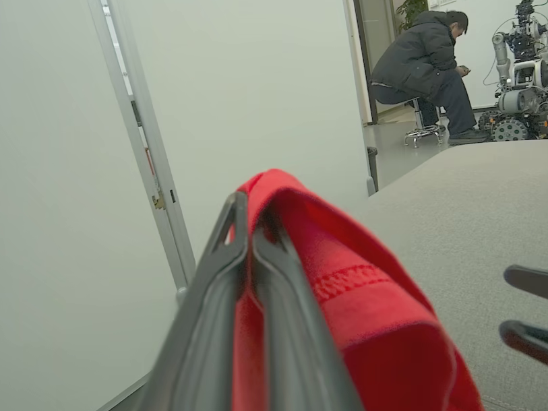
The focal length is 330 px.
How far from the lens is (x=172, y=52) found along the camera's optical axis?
0.823 m

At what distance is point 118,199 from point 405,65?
2509 mm

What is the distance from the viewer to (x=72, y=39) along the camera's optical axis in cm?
64.8

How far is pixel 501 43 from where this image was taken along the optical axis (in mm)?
2545

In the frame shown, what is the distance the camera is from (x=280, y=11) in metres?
1.094

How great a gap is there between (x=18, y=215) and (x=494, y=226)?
896 millimetres

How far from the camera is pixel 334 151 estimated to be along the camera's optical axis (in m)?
1.359

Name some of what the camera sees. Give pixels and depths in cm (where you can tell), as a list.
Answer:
- lifted garment (366, 303)
- person (424, 60): 254.2 cm

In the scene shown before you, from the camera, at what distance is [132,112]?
766 millimetres

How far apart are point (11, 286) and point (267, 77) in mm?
903

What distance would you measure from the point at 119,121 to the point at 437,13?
2.645m

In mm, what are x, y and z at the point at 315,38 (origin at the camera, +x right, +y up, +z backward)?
(160, 634, -1235)

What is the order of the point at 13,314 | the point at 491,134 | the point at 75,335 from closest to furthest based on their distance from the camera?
1. the point at 13,314
2. the point at 75,335
3. the point at 491,134

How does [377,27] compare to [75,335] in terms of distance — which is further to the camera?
[377,27]

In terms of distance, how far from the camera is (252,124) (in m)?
1.038

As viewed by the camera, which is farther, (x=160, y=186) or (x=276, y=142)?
(x=276, y=142)

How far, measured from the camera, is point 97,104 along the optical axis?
2.298 feet

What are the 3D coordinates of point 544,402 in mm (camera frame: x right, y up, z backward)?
(262, -191, -341)
